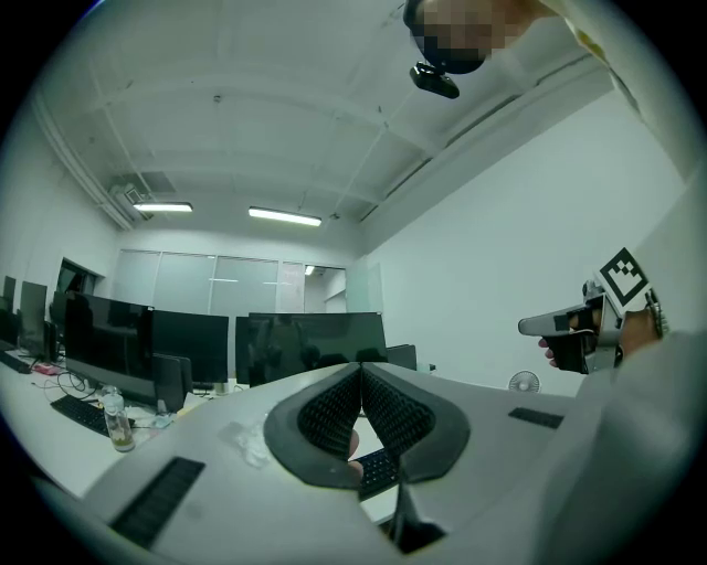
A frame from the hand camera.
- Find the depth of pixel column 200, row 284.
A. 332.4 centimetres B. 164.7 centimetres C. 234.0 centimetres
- C.
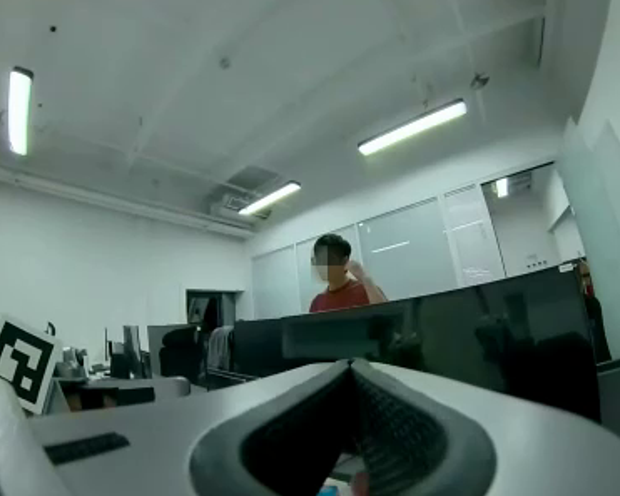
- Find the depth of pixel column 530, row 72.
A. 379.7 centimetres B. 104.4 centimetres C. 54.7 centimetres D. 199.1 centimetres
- D.
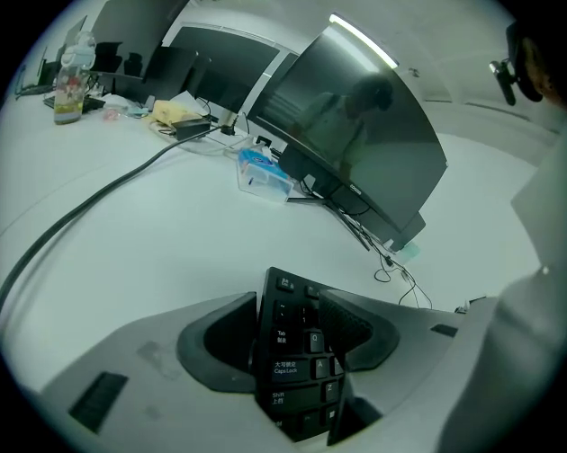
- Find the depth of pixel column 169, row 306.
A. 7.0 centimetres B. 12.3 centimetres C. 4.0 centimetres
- A.
